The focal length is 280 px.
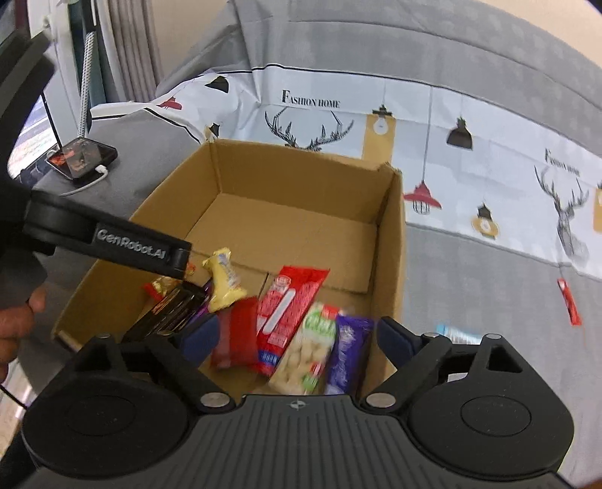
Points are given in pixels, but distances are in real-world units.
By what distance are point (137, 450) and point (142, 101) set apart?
3.461 ft

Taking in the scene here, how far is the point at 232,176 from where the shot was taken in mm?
425

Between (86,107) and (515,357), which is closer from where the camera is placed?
(515,357)

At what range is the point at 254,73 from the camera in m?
0.530

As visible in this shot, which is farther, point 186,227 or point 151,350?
point 186,227

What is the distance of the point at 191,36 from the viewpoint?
68.6 centimetres

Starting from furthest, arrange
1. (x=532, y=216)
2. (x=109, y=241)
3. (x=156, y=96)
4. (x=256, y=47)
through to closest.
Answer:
1. (x=156, y=96)
2. (x=256, y=47)
3. (x=532, y=216)
4. (x=109, y=241)

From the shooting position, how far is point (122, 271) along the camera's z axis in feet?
0.875

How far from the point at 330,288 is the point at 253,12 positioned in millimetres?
611

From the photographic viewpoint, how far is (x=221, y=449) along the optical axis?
0.041 m

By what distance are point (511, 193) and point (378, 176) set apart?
0.341 meters

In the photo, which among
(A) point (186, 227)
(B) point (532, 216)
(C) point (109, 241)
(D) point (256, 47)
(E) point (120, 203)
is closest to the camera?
(C) point (109, 241)

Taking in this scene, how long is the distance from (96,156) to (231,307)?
27.7 cm

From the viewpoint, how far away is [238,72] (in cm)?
55.2

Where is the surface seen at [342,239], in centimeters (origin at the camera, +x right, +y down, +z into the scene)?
(6.2, -1.8, 39.3)

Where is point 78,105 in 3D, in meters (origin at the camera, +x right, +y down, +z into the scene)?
(-0.788, -0.524, 0.670)

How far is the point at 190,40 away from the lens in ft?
2.292

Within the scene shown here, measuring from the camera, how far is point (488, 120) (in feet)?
1.423

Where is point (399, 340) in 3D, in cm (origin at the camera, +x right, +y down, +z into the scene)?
(4.4, 3.8, 11.2)

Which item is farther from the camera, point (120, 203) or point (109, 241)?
point (120, 203)

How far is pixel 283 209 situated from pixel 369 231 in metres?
0.135

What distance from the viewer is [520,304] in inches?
13.20

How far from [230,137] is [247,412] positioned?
583 mm
